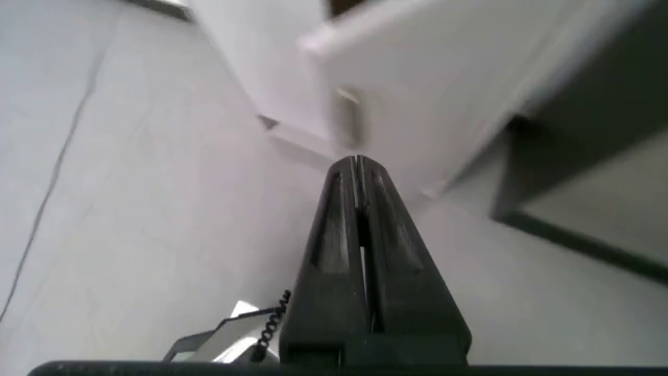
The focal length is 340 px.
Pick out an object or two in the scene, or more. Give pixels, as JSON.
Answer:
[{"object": "white door", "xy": [449, 72]}]

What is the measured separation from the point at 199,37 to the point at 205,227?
2.068 ft

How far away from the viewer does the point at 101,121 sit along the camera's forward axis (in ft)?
3.67

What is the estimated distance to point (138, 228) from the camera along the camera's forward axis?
104.0 cm

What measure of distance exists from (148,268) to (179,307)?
0.498 feet

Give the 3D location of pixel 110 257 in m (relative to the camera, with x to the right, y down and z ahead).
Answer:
(-0.679, 0.219, 1.034)

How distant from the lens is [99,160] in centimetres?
109.6

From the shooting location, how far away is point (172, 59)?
3.684 ft

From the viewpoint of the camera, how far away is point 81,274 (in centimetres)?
103.3

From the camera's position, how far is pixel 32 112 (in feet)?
3.85

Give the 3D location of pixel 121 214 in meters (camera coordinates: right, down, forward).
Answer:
(-0.655, 0.090, 1.054)

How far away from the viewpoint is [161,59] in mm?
1131

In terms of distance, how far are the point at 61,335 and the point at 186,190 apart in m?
0.56

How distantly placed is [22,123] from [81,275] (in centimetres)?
59.0

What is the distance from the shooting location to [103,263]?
1031 millimetres
